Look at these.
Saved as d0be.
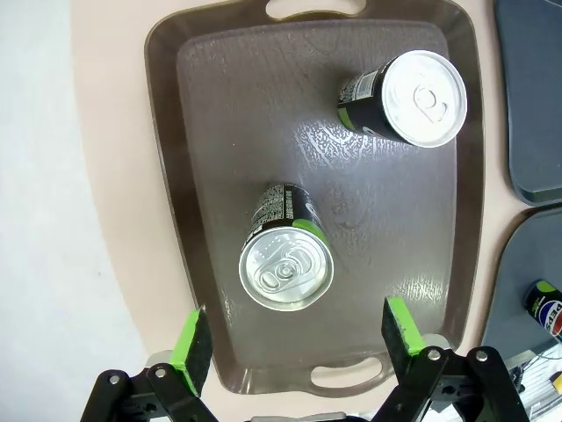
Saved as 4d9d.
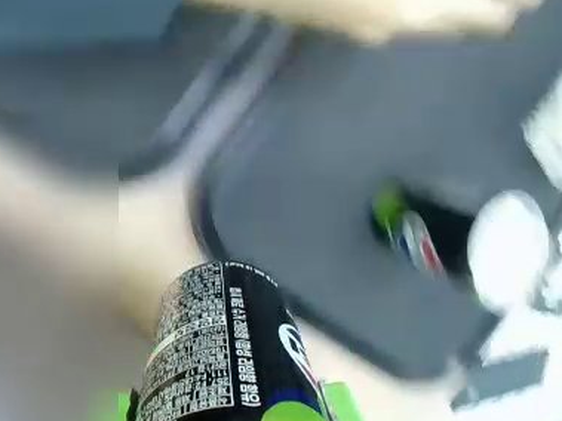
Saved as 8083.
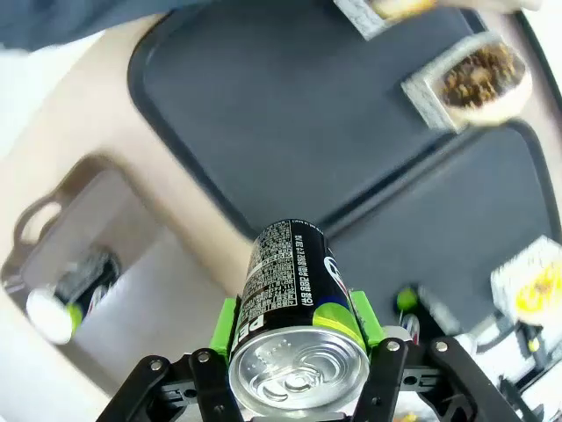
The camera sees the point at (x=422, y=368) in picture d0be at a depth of 8.9 centimeters.
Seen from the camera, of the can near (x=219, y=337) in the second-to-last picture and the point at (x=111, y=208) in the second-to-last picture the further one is the point at (x=111, y=208) in the second-to-last picture.
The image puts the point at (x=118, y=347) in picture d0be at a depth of 34.1 centimeters.
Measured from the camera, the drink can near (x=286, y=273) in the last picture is 13.2 centimeters away.
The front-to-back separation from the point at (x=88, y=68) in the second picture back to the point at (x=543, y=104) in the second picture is 9.4 centimeters.
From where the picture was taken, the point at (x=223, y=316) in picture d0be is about 31.9 centimeters away.
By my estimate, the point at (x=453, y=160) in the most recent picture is 29.9 centimeters from the camera.
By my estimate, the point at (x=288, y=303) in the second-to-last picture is 34.7 centimeters from the camera.
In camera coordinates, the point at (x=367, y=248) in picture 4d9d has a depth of 35.6 centimeters.
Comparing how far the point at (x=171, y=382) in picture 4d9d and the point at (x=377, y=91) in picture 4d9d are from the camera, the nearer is the point at (x=171, y=382) in picture 4d9d.
